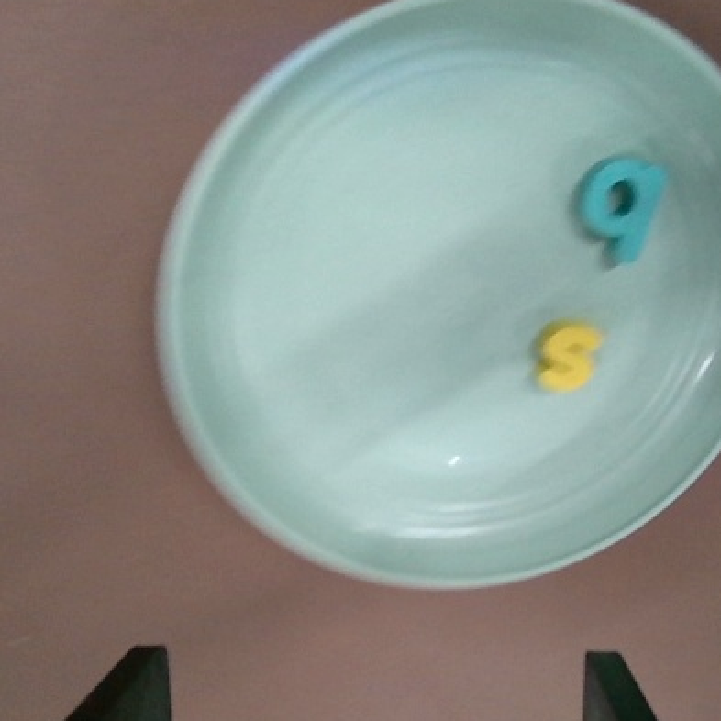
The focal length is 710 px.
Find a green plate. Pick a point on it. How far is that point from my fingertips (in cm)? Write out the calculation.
Where the fingertips would meet: pixel (383, 666), depth ≈ 16.4 cm
Green plate: pixel (389, 331), depth ≈ 24.0 cm
Ahead = object depth − fingertip depth = 24.0 − 16.4 = 7.6 cm
Right of the fingertips ≈ -0.3 cm
Down from the fingertips ≈ -8.6 cm
Distance = √(ahead² + right² + down²) = √(7.6² + (-0.3)² + (-8.6)²) = 11.5 cm
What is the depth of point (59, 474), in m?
0.250
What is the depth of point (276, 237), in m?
0.218
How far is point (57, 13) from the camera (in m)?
0.186
